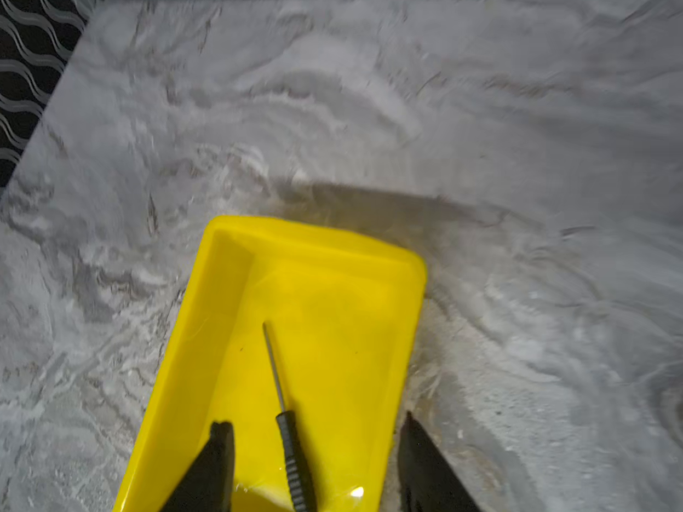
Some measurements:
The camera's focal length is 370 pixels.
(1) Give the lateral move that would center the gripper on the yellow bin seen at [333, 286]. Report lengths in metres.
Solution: right: 0.005 meters
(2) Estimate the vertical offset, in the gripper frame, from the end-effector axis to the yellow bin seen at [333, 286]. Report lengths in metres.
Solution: down: 0.097 meters
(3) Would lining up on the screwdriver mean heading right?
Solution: no
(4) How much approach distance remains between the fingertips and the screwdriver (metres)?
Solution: 0.111 meters
